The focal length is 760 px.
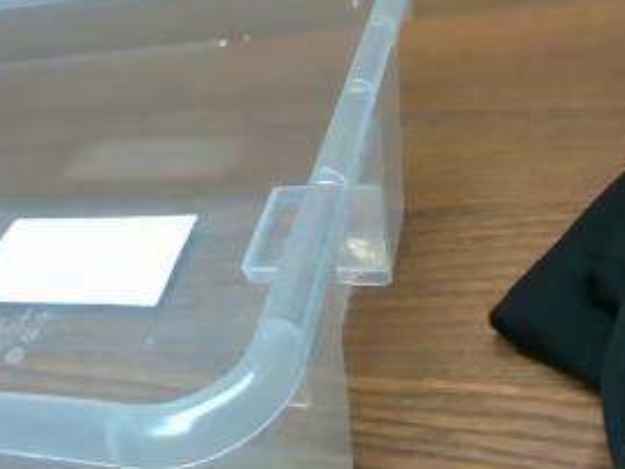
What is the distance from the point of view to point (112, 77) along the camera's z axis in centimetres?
41.2

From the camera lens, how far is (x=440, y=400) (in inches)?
12.20

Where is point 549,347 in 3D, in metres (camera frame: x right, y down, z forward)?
(0.093, 0.044, 0.307)

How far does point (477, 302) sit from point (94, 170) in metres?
0.245

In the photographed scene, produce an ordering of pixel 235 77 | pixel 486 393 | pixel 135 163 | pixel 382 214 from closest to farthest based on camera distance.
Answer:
pixel 486 393
pixel 382 214
pixel 235 77
pixel 135 163

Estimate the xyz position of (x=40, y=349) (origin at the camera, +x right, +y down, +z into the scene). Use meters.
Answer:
(-0.133, 0.056, 0.363)

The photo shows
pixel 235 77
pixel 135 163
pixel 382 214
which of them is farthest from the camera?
pixel 135 163

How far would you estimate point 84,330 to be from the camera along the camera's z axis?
369 millimetres

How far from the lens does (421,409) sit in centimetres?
30.8

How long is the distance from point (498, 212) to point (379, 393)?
0.423 ft

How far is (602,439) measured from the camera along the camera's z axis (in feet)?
0.932

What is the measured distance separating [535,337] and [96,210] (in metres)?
0.267

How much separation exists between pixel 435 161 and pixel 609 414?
0.217 meters

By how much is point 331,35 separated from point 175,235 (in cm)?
14.0

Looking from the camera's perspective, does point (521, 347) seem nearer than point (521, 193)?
Yes

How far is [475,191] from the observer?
0.413 metres

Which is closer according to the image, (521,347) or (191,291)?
(521,347)

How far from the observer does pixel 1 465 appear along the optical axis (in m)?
0.187

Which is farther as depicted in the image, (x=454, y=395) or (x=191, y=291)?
(x=191, y=291)

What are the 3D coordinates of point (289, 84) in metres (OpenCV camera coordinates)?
(-0.013, -0.079, 0.392)

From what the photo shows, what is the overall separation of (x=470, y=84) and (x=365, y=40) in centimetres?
25.9

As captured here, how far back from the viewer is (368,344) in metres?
0.341

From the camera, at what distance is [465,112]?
0.477 metres
